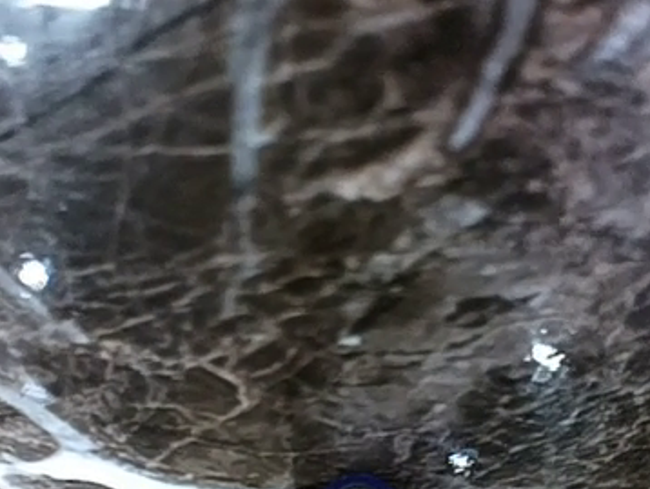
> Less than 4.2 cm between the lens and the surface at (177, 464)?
no
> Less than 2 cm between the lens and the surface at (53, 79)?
no
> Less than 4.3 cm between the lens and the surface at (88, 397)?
no
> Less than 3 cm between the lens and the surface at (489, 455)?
no
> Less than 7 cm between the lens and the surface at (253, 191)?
yes
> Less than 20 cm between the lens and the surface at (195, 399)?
yes
